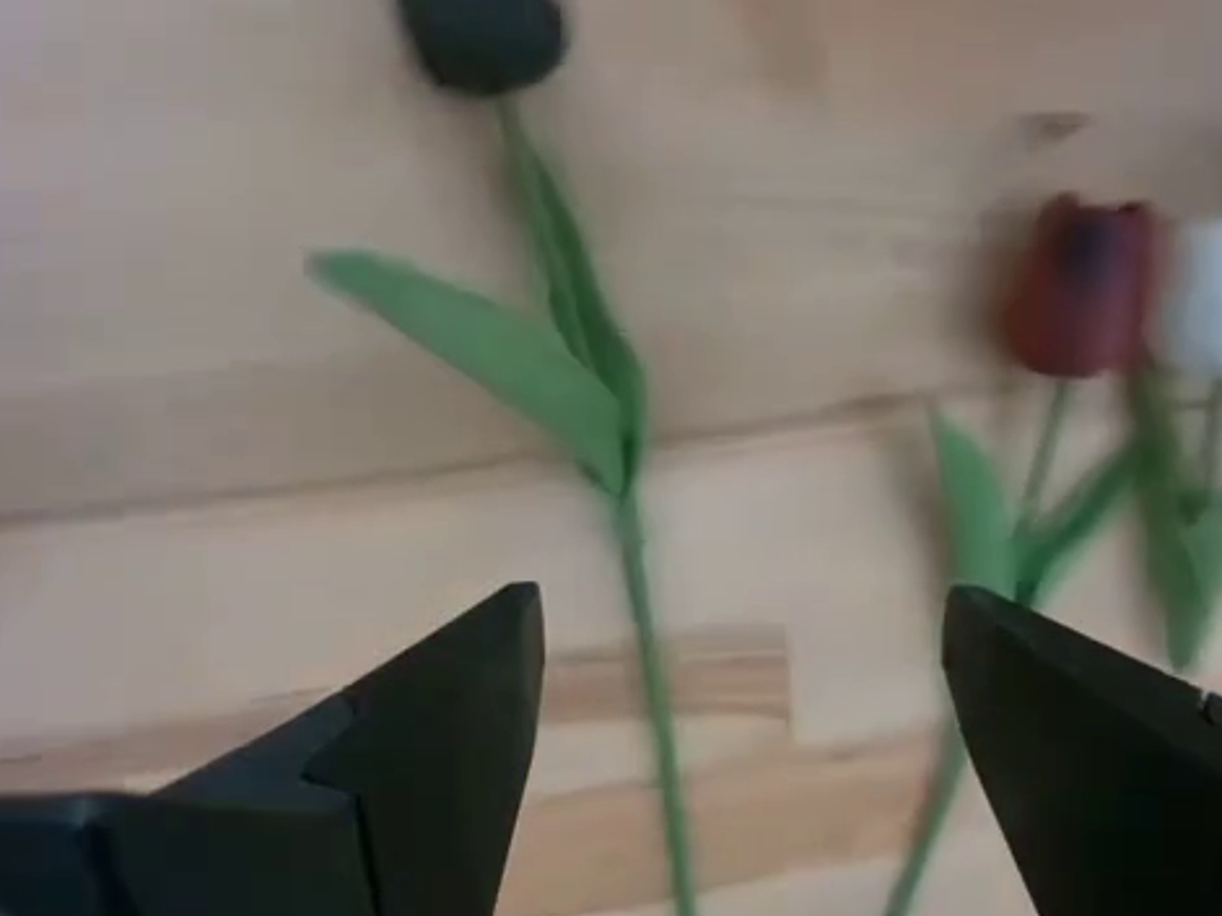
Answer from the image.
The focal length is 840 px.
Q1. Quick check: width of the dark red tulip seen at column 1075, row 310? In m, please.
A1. approx. 0.033 m

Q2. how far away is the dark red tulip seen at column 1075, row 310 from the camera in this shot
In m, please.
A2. approx. 0.218 m

